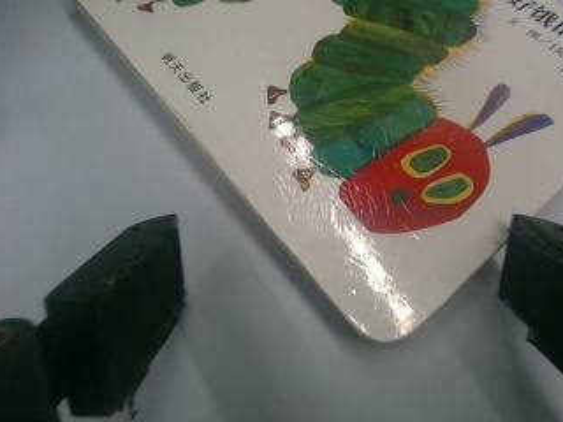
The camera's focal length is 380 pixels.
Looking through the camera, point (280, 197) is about 9 cm away.
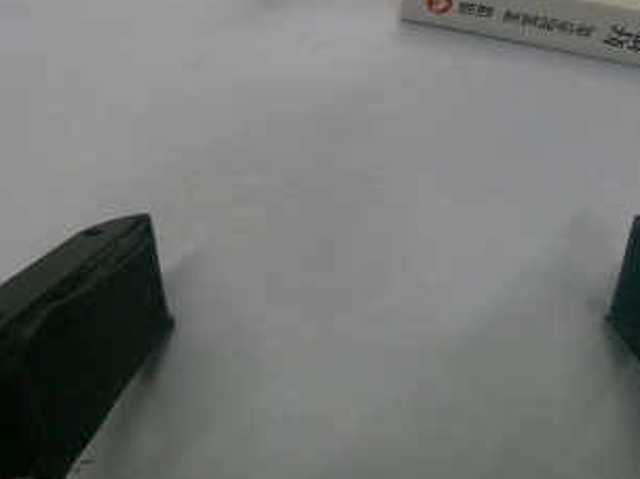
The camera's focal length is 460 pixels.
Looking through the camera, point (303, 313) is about 10 cm away.
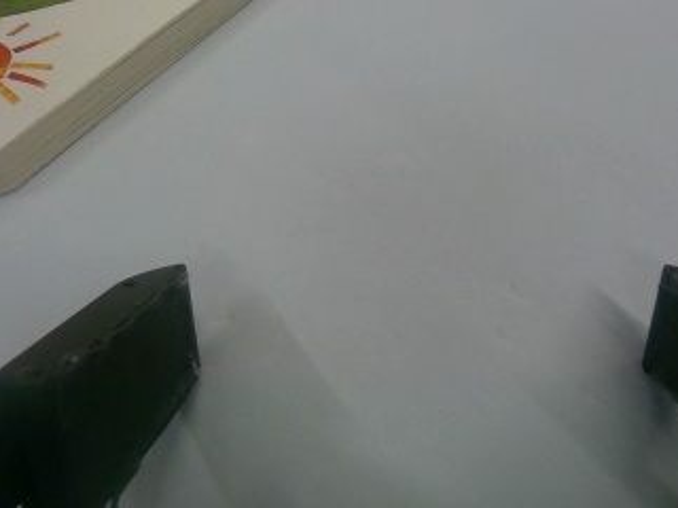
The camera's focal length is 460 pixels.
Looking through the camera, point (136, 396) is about 7 cm away.
